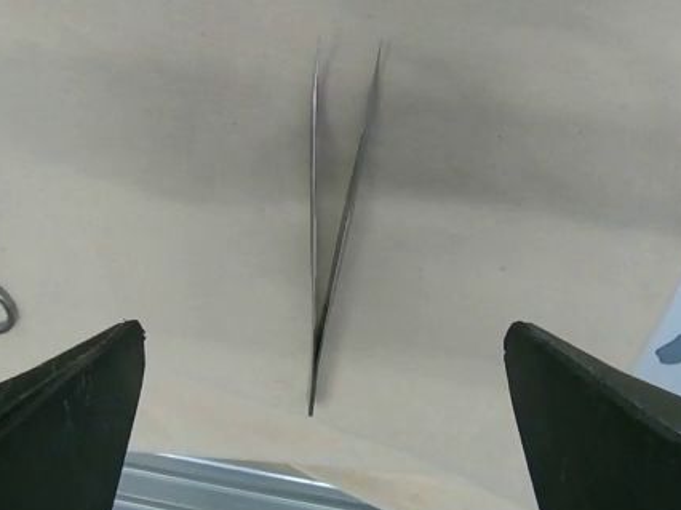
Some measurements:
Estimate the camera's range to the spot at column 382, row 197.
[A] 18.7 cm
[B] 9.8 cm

A

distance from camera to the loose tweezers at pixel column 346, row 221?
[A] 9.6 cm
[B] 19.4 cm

B

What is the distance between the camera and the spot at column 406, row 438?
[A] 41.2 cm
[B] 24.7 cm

B

